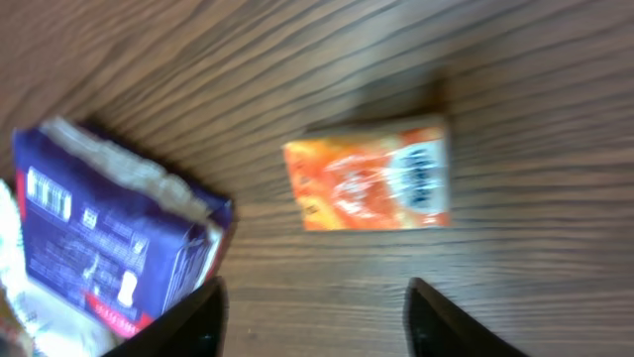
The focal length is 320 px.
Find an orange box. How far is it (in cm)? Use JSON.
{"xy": [369, 174], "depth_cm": 15.0}
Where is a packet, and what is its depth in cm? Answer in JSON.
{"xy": [124, 232], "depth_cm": 18.2}
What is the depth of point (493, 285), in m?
0.183
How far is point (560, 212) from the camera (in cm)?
15.7
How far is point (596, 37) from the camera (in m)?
0.127
